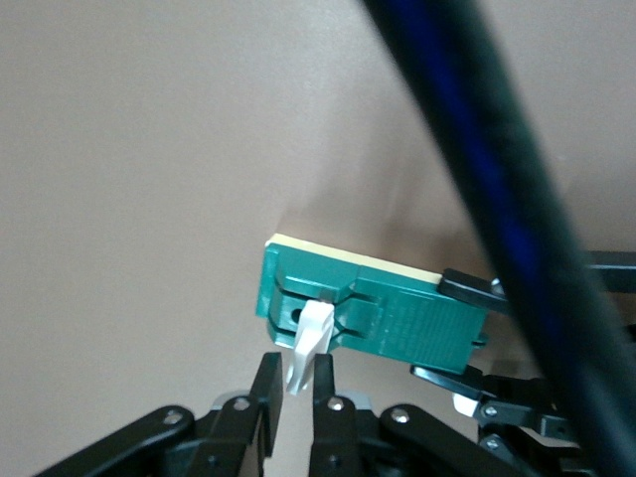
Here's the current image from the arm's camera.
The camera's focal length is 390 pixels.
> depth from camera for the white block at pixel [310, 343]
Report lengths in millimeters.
Its depth is about 157 mm.
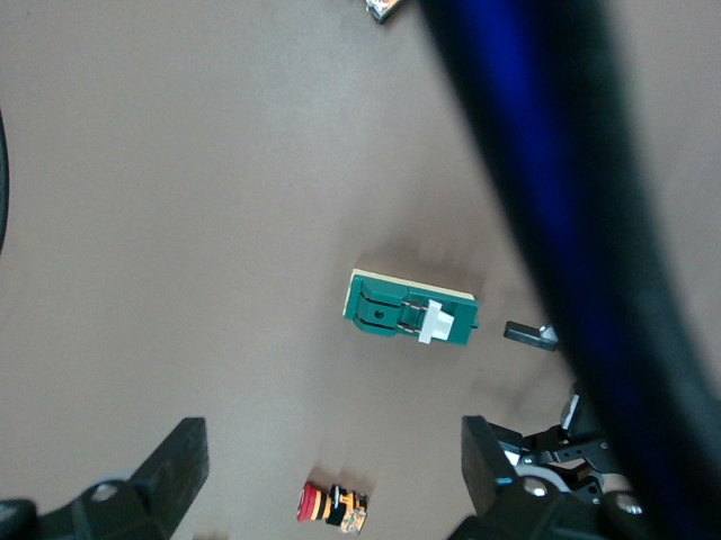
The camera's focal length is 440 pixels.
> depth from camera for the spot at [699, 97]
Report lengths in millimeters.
Its depth is about 362 mm.
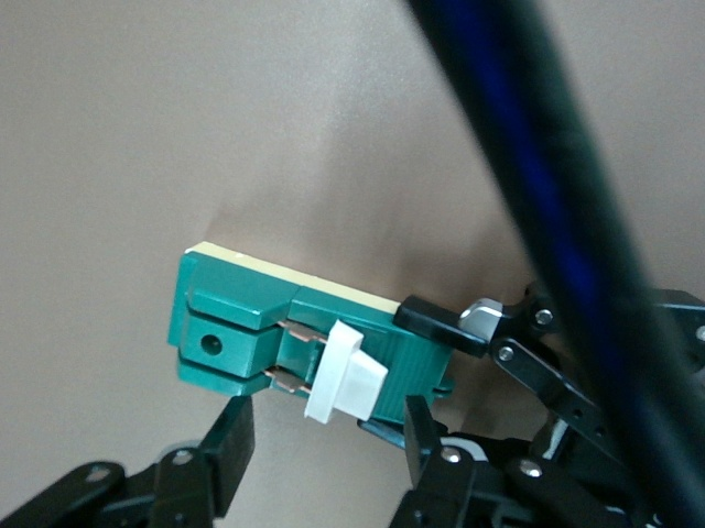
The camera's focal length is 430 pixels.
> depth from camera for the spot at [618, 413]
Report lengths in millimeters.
Its depth is about 160 mm.
